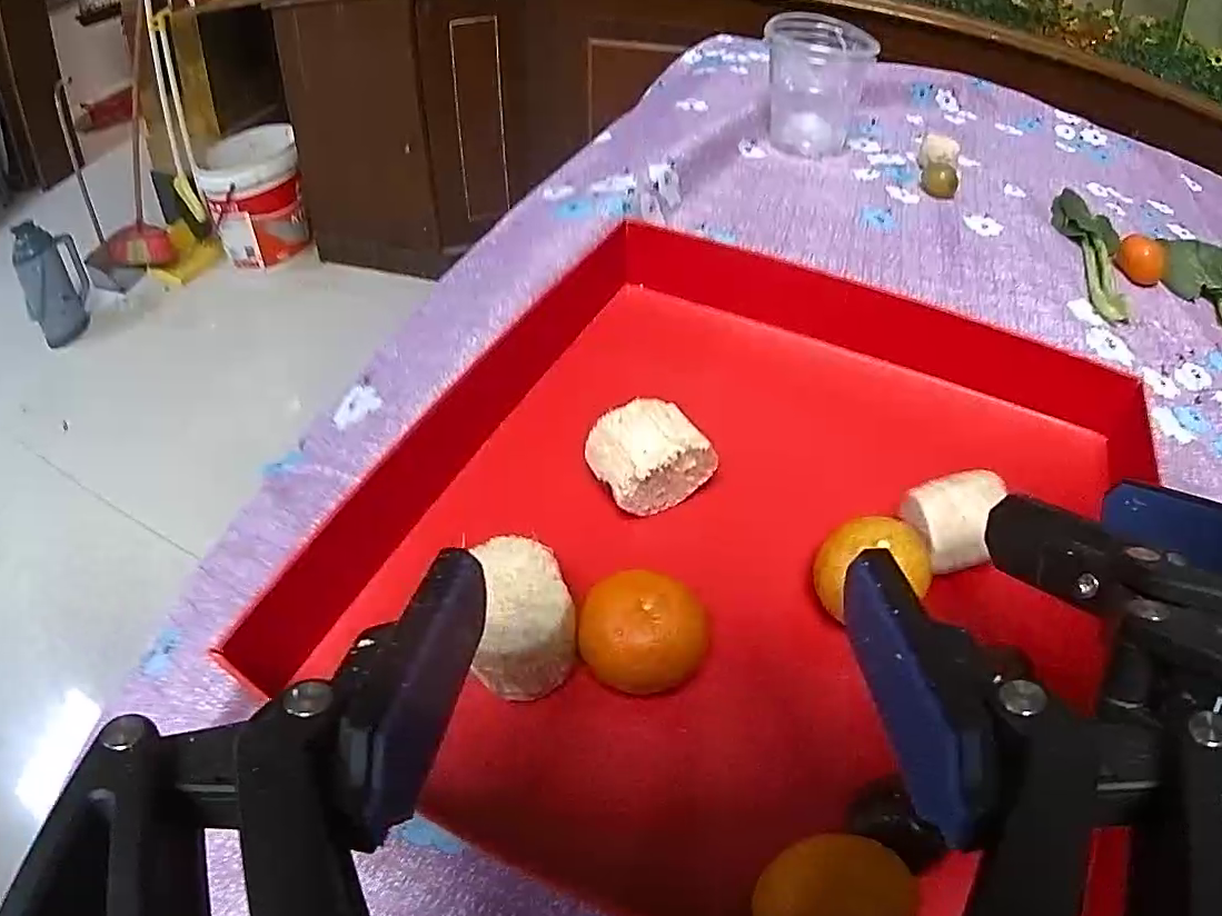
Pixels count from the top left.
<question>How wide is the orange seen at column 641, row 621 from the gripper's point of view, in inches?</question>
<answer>1.3in</answer>
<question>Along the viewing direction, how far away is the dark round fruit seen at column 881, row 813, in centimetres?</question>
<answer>12.7cm</answer>
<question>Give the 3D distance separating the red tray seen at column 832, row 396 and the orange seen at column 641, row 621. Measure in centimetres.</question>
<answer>13.3cm</answer>
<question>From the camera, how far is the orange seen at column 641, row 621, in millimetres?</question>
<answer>160mm</answer>
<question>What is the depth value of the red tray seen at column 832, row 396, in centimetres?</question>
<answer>26.0cm</answer>
